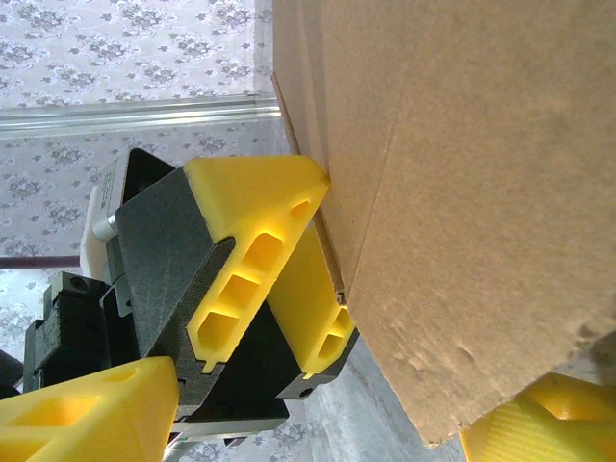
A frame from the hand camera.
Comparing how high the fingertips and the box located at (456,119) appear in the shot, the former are lower.
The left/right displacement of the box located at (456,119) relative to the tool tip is 1.8 centimetres right.
